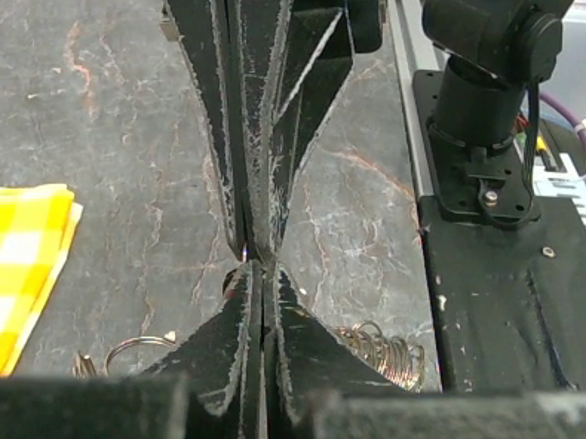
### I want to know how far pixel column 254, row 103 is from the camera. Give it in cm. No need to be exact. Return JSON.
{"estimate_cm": 15}

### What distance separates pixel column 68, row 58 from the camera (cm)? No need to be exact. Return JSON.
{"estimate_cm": 54}

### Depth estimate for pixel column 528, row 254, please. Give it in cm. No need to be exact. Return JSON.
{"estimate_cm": 39}

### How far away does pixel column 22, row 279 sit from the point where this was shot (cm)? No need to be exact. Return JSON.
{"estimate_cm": 34}

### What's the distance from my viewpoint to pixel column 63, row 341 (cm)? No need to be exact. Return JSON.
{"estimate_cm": 32}

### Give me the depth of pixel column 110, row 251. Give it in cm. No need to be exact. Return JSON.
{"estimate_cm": 37}

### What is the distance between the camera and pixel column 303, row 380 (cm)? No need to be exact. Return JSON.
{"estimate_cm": 8}

